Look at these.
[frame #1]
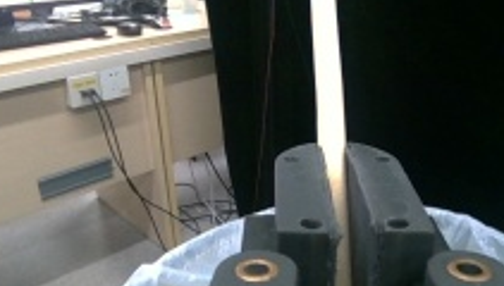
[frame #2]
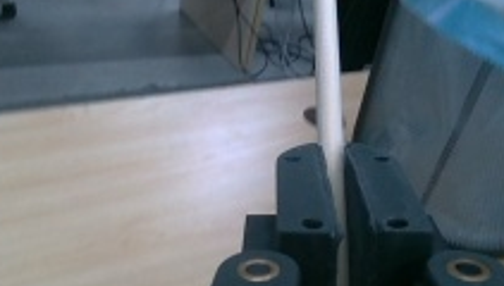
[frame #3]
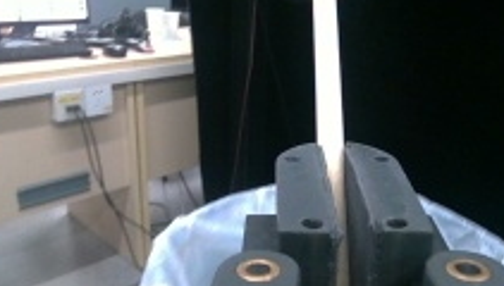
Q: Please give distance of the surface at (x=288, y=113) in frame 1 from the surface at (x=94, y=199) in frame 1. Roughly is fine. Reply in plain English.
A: The surface at (x=288, y=113) in frame 1 and the surface at (x=94, y=199) in frame 1 are 1.1 m apart.
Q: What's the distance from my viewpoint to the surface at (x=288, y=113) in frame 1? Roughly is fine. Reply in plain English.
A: Looking through the camera, the surface at (x=288, y=113) in frame 1 is about 1.4 m away.
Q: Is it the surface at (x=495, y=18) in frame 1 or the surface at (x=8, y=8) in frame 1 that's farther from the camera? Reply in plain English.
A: Comparing how far the surface at (x=495, y=18) in frame 1 and the surface at (x=8, y=8) in frame 1 are from the camera, the farther is the surface at (x=8, y=8) in frame 1.
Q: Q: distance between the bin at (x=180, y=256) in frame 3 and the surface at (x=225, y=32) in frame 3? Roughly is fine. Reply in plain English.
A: distance from the bin at (x=180, y=256) in frame 3 to the surface at (x=225, y=32) in frame 3 is roughly 1.2 m
